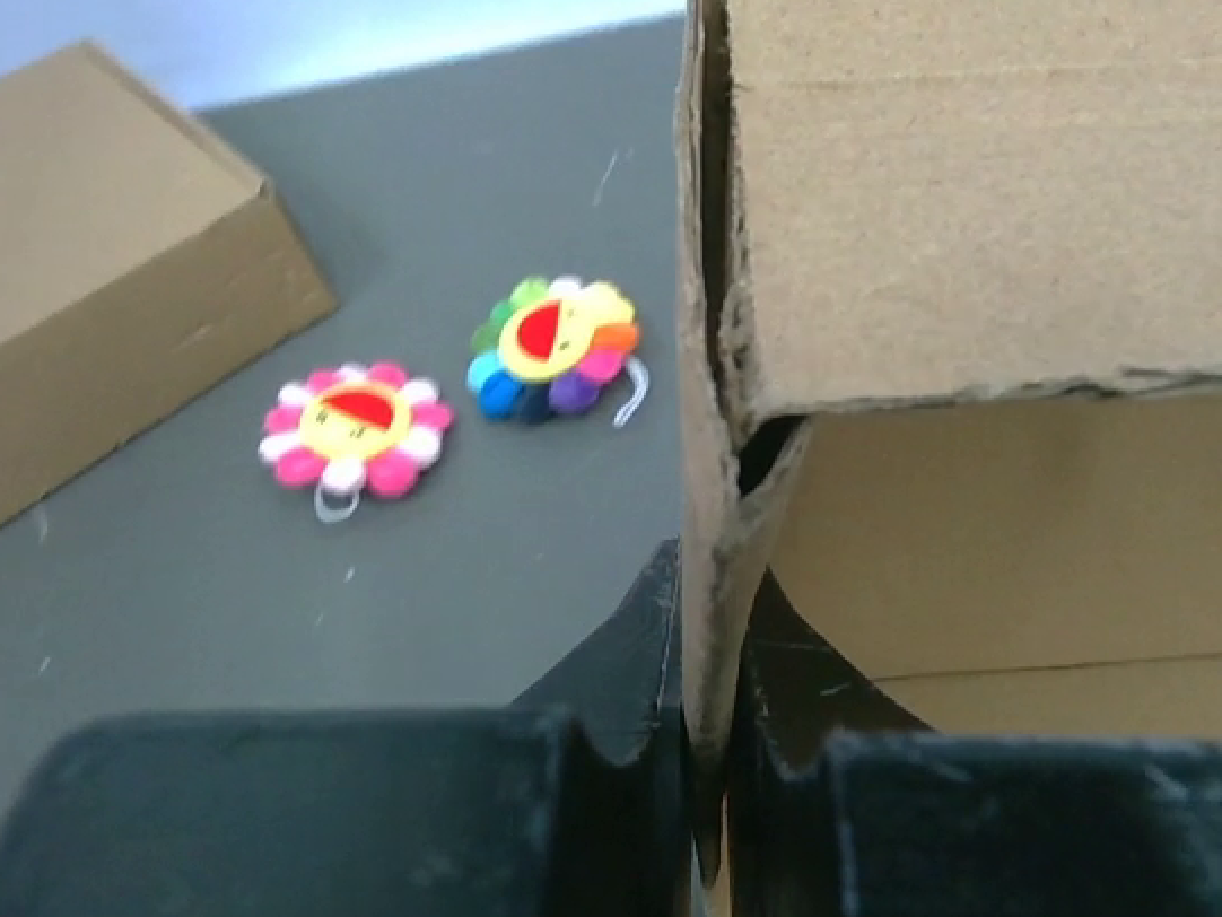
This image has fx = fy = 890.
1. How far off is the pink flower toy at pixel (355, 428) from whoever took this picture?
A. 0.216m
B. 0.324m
B.
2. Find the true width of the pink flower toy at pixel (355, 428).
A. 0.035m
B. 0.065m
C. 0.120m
B.
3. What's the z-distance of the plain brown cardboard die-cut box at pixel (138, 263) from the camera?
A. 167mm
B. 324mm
B.
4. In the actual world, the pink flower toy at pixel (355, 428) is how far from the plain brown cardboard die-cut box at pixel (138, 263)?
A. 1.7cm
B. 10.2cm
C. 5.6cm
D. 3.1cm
B.
